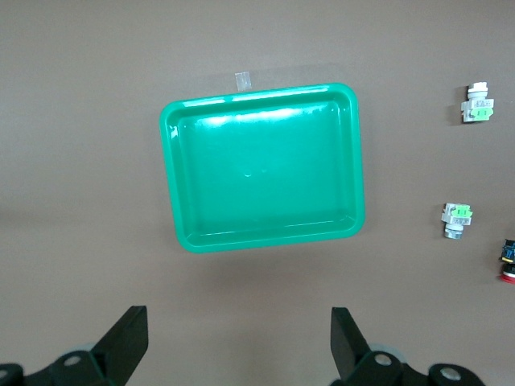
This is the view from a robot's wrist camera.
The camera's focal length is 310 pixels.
Question: Judging by the image, how wide do you think the green tray at (x=261, y=96) is?
A: 9.2 cm B: 32.9 cm C: 17.4 cm D: 62.4 cm
Answer: B

